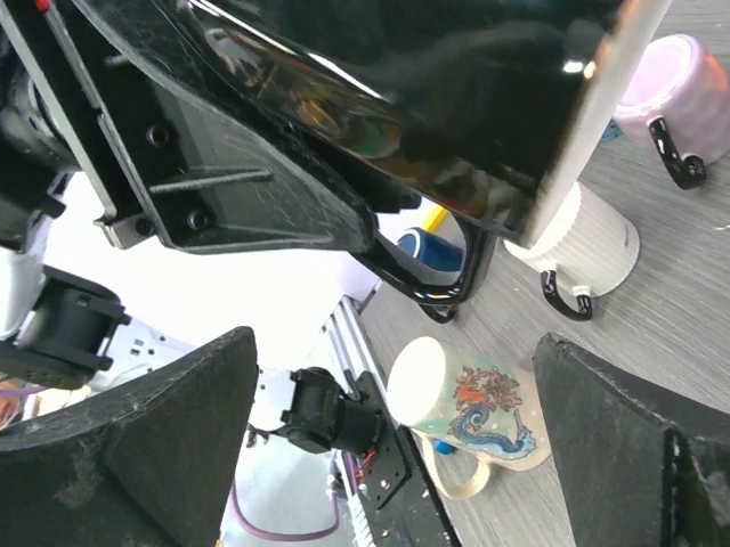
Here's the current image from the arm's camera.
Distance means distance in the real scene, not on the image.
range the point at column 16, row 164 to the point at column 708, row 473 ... 0.297 m
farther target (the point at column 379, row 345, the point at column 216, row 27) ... the point at column 379, row 345
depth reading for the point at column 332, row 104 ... 0.094 m
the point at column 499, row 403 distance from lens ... 0.396 m
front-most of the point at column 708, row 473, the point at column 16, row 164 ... the point at column 708, row 473
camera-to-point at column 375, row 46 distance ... 0.082 m
